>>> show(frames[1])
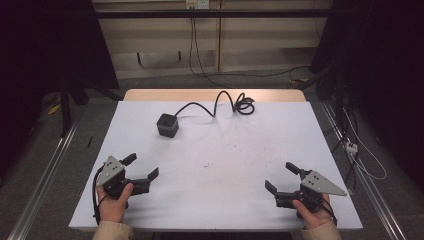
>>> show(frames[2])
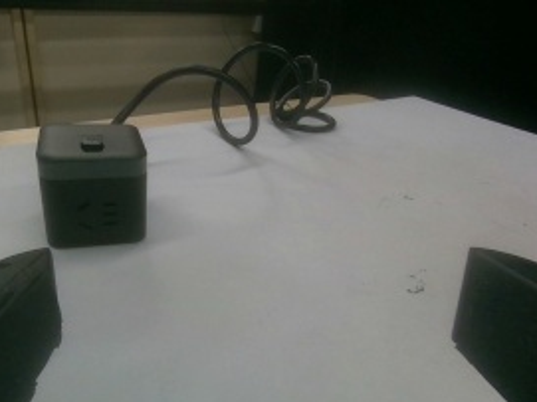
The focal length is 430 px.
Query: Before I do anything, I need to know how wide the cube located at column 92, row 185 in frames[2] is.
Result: A gripper closing on the cube located at column 92, row 185 in frames[2] needs an opening of about 0.057 m.
